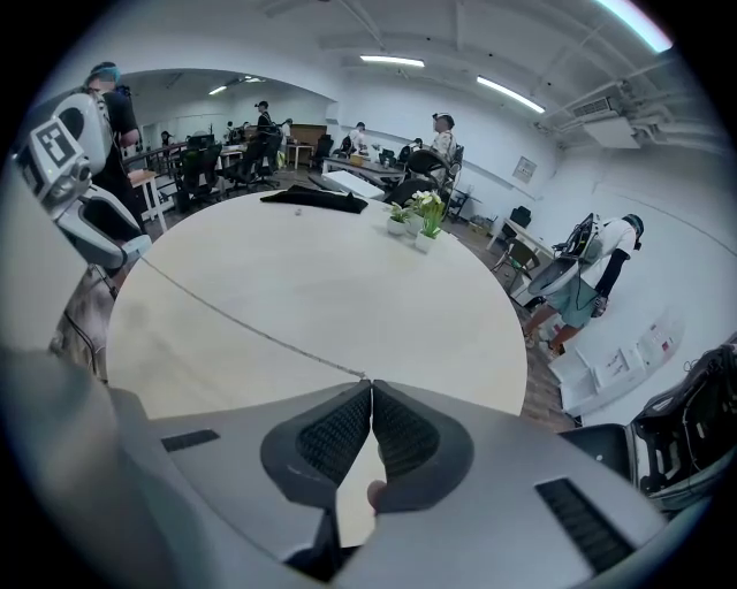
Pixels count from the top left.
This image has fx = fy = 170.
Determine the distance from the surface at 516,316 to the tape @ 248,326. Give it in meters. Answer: about 0.559 m
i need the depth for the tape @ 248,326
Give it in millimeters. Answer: about 202 mm
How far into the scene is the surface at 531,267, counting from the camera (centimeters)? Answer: about 186.0 cm
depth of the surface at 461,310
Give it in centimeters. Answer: about 33.3 cm
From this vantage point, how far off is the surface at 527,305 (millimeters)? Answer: about 1956 mm
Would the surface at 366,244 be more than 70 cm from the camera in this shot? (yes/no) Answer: no
